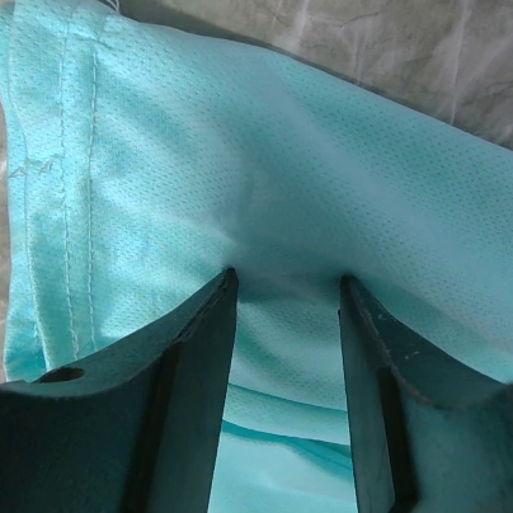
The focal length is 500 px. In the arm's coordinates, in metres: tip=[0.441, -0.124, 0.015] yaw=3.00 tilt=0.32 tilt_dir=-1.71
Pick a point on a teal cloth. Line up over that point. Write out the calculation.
Teal cloth: pixel (174, 156)
Going straight down, the gripper lands at: (287, 285)
Gap right in the image ≈ -0.027 m
Gap up in the image ≈ 0.044 m
Image right, in the arm's axes = (cos(yaw), sin(yaw)) = (cos(3.00), sin(3.00)) = (-0.990, 0.141)
Image up, in the arm's axes = (-sin(yaw), cos(yaw)) = (-0.141, -0.990)
Move = gap right × image right + gap up × image up = -0.027 × (-0.990, 0.141) + 0.044 × (-0.141, -0.990) = (0.021, -0.047) m
New position = tip + move = (0.441, -0.124) + (0.021, -0.047) = (0.462, -0.171) m
Distance to move = √(0.021² + (-0.047)²) = 0.051 m
Lined up before moving (within 0.02 m)? 0.051 ≥ 0.02, so no
